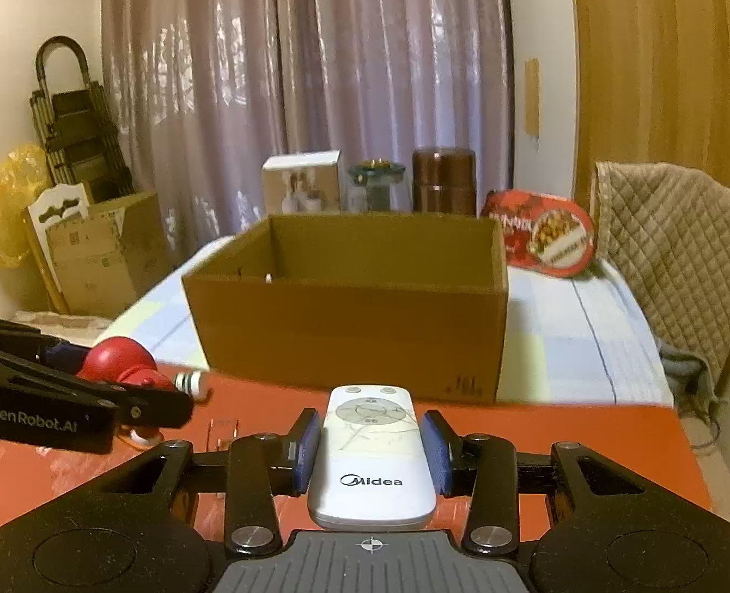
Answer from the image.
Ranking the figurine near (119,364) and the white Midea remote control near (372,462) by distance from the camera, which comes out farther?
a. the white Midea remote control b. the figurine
b. the figurine
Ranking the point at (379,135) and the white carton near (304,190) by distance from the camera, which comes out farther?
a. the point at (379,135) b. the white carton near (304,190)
a. the point at (379,135)
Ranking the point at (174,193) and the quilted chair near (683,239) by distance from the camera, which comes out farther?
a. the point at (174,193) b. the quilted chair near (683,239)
a. the point at (174,193)
